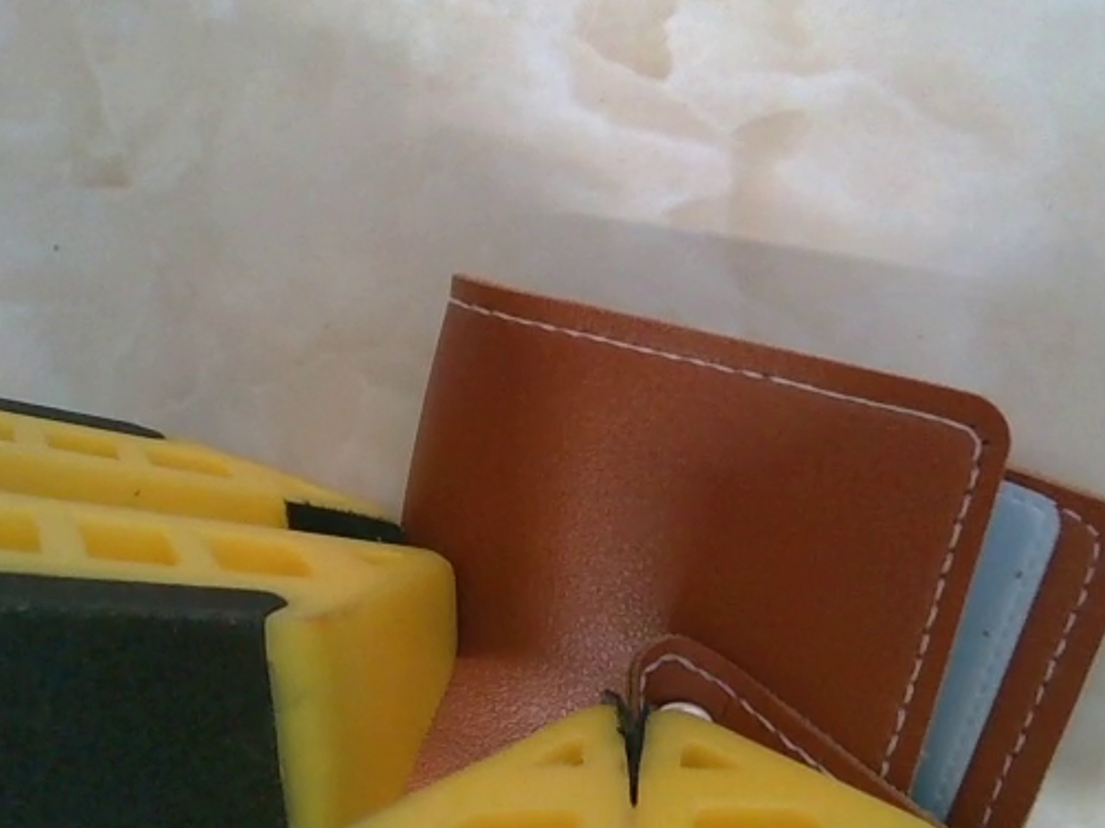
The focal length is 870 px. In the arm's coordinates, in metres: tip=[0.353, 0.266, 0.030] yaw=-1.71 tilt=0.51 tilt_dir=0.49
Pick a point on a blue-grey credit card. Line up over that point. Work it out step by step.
Blue-grey credit card: pixel (991, 641)
Spot straight below the gripper: (681, 700)
Gap right in the picture ≈ 0.037 m
Gap up in the picture ≈ 0.011 m
Picture right, in the arm's axes = (cos(yaw), sin(yaw)) = (cos(-1.71), sin(-1.71)) = (-0.139, -0.990)
Picture up, in the arm's axes = (-sin(yaw), cos(yaw)) = (0.990, -0.139)
Move = gap right · picture right + gap up · picture up = 0.037 · (-0.139, -0.990) + 0.011 · (0.990, -0.139) = (0.006, -0.038) m
Goal = tip + move = (0.353, 0.266) + (0.006, -0.038) = (0.359, 0.228) m
Length of the move = √(0.006² + (-0.038)²) = 0.038 m
Lined up before the move (within 0.02 m)? 0.038 ≥ 0.02, so no
